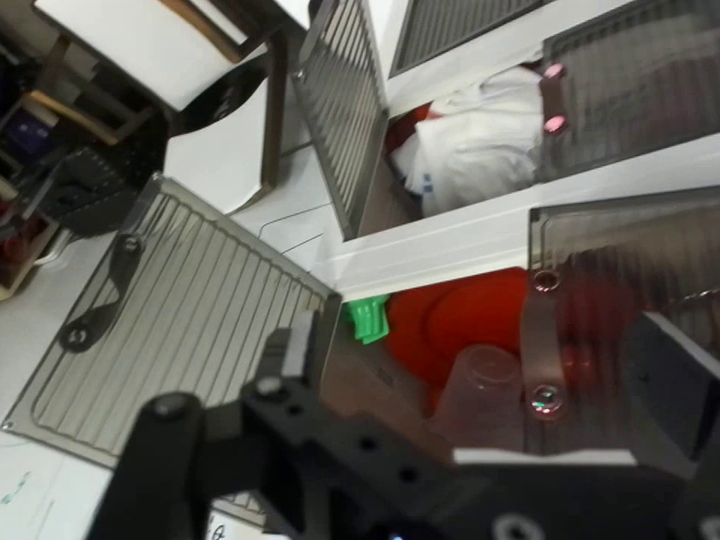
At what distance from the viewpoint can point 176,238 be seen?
416 mm

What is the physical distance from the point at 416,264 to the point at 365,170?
0.513ft

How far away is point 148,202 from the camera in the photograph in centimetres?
40.7

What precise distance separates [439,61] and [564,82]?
19.8 cm

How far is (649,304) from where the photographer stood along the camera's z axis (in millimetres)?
383

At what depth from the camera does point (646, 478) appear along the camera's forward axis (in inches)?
3.63

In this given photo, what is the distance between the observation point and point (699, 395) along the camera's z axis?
0.413ft

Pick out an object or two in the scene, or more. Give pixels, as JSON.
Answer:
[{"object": "brown handle", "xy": [542, 345]}]

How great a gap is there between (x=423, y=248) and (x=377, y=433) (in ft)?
1.330

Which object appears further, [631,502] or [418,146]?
[418,146]

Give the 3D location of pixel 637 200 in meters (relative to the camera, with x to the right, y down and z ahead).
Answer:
(0.201, -0.050, 0.397)

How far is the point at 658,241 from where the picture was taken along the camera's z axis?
1.271 feet

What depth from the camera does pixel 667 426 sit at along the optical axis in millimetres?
137

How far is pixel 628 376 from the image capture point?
0.521ft

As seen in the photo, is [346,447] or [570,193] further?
[570,193]

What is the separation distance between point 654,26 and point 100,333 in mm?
515

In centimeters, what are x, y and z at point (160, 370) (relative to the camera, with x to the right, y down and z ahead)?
(-13.9, 7.0, 38.4)
